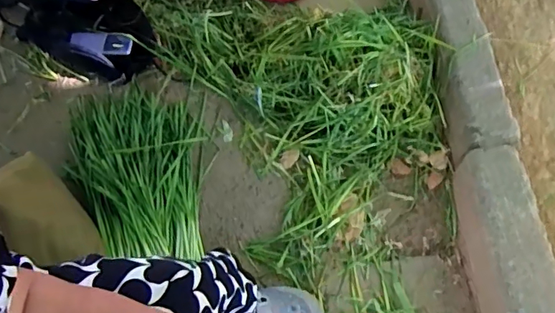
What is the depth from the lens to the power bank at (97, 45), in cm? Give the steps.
Edges: (69, 41), (132, 45)
Actual span parallel to the image plane ~ 12.9 cm
Span in pixels = sqrt((132 - 69)**2 + (45 - 41)**2) = 63 px
Focal length ~ 470 px
Depth = focal length * actual span / span in pixels = 470 * 12.9 / 63 = 96.2 cm
